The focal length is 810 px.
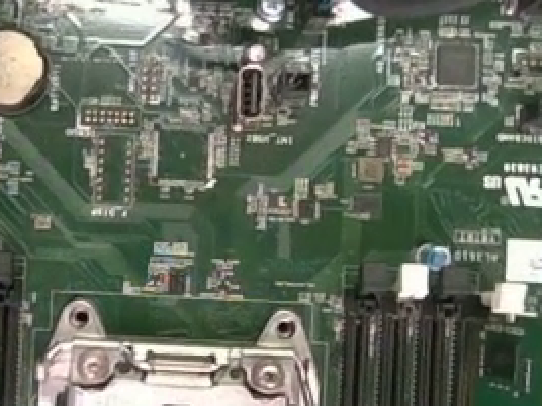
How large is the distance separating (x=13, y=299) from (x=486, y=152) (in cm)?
13.5

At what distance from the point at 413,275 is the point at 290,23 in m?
0.077

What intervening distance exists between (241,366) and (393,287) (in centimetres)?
4.4

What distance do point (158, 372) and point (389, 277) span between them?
0.064 meters

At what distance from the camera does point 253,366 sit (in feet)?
0.696

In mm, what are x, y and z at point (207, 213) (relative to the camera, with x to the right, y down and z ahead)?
(-18, 3, 219)

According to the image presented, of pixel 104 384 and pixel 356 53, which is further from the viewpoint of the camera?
pixel 356 53

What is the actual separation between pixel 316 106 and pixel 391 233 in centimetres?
4.0

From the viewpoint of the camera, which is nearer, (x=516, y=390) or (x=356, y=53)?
(x=516, y=390)

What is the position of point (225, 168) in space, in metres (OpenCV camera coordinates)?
(-0.013, -0.009, 0.221)

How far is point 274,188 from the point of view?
222mm

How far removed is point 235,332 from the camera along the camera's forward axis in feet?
0.713

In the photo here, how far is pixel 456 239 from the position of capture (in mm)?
229

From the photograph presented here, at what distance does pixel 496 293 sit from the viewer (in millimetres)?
209

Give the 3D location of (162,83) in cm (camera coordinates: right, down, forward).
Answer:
(-3.0, -3.2, 22.0)

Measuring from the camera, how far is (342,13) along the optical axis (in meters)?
0.228

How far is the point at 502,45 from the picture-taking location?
0.235m

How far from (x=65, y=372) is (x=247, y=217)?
0.212 ft

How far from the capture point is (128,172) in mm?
217

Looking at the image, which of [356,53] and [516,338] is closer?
[516,338]

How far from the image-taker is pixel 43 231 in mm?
212
